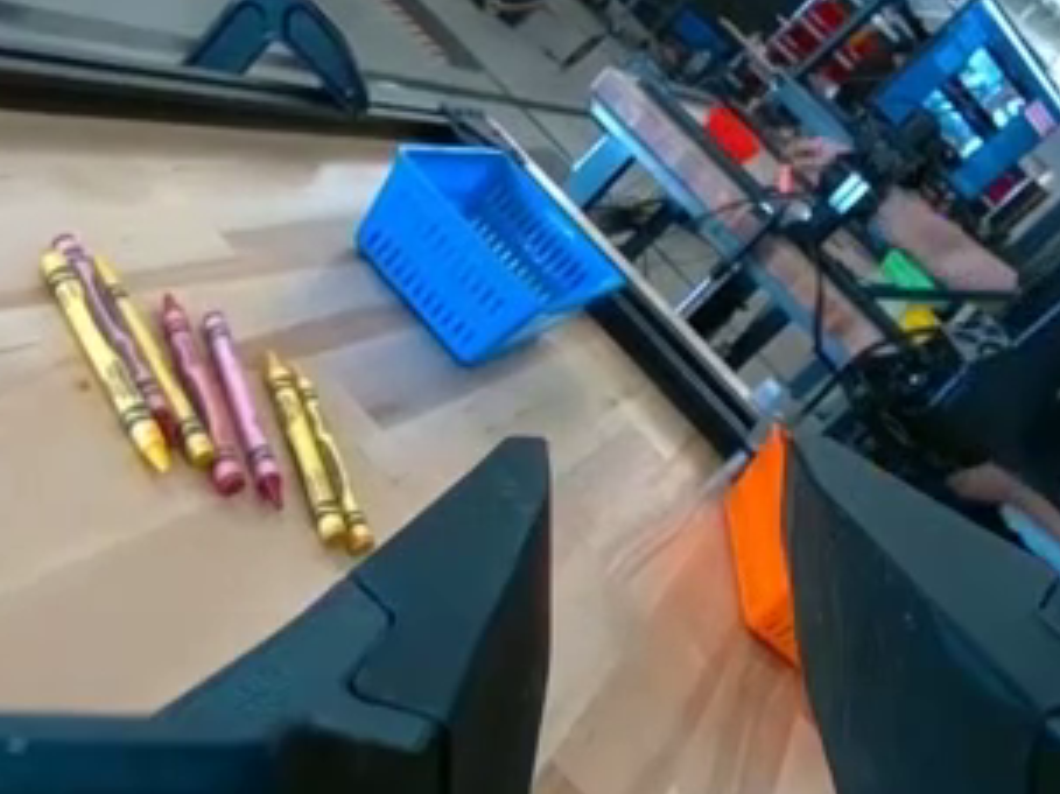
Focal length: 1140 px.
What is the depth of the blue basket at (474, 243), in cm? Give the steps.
Physical span ≈ 11.0 cm
Edges: (396, 155), (547, 325)
Apparent span = √((547 − 396)² + (325 − 155)²) = 227 px
Distance = focal length × physical span ÷ apparent span = 1140 × 11.0 ÷ 227 = 55.2 cm
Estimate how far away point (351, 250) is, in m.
0.57
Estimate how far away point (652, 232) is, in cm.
207.9
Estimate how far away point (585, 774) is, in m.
0.40
